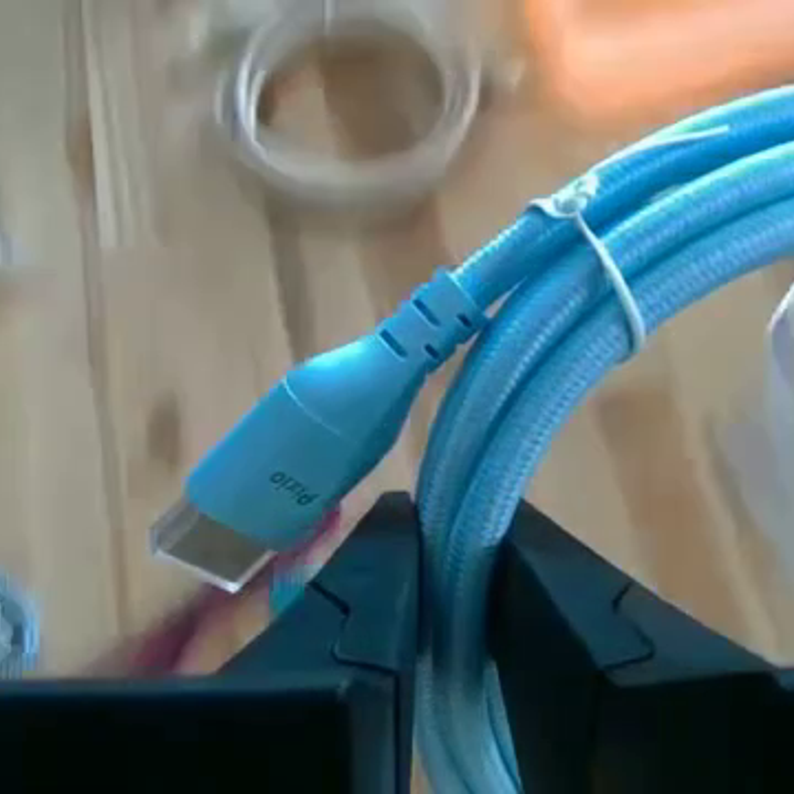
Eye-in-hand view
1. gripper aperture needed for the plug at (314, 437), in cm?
Approx. 1.8 cm.
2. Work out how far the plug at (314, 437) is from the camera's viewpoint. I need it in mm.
Approx. 100 mm.
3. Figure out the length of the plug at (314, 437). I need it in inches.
Approx. 2.3 in.
